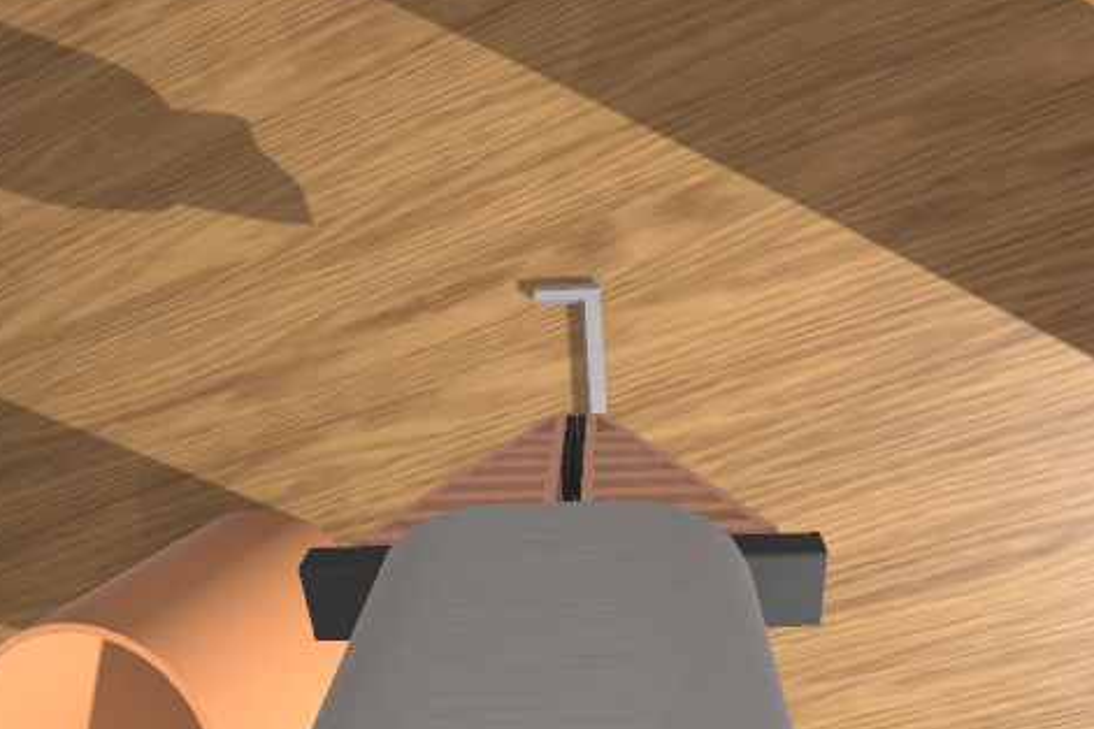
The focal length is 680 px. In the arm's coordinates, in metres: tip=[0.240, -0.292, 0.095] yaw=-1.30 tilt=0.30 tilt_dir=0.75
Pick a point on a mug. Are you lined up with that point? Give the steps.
Mug: pixel (119, 727)
Going straight down, the gripper lands at: (622, 367)
Gap right in the picture: about -0.184 m
Gap up in the picture: about -0.127 m
Picture right, in the arm's axes = (cos(yaw), sin(yaw)) = (cos(-1.30), sin(-1.30)) = (0.267, -0.964)
Picture up, in the arm's axes = (-sin(yaw), cos(yaw)) = (0.964, 0.267)
Move = gap right * picture right + gap up * picture up = -0.184 * (0.267, -0.964) + (-0.127) * (0.964, 0.267) = (-0.172, 0.143) m
Target = tip + move = (0.240, -0.292) + (-0.172, 0.143) = (0.068, -0.149) m
Distance to move = sqrt((-0.172)^2 + 0.143^2) = 0.224 m
Lined up (within 0.02 m)? 0.224 >= 0.02, so no
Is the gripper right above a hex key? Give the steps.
Hex key: pixel (591, 333)
Going straight down, the gripper lands at: (622, 367)
Gap right in the picture: about -0.010 m
Gap up in the picture: about 0.013 m
Picture right, in the arm's axes = (cos(yaw), sin(yaw)) = (cos(-1.30), sin(-1.30)) = (0.267, -0.964)
Picture up, in the arm's axes = (-sin(yaw), cos(yaw)) = (0.964, 0.267)
Move = gap right * picture right + gap up * picture up = -0.010 * (0.267, -0.964) + 0.013 * (0.964, 0.267) = (0.010, 0.013) m
Target = tip + move = (0.240, -0.292) + (0.010, 0.013) = (0.250, -0.279) m
Distance to move = sqrt(0.010^2 + 0.013^2) = 0.016 m
Lined up (within 0.02 m)? 0.016 < 0.02, so yes
